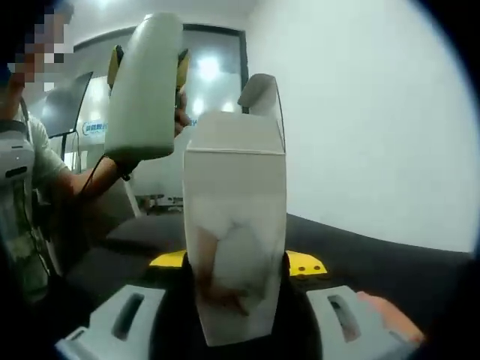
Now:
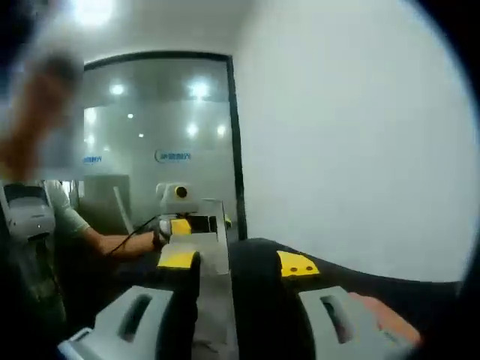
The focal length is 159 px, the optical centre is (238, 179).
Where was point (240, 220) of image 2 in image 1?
hidden
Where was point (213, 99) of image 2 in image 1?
[225, 70]
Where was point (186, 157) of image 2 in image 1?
[194, 124]
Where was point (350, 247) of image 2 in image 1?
[364, 212]
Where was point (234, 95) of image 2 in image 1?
[246, 68]
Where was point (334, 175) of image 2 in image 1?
[348, 138]
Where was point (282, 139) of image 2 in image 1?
[295, 106]
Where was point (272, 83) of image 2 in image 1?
[286, 55]
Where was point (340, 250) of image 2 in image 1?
[354, 216]
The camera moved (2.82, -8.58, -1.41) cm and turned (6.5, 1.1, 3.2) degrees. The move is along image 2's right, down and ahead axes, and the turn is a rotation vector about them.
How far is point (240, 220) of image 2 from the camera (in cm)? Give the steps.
Same point in image 1: hidden, so can't triangulate
Depth by eye ≈ 105.0 cm
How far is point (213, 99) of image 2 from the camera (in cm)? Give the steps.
Same point in image 1: (225, 70)
Lens distortion: too large to triangulate
Depth by eye ≈ 110.0 cm
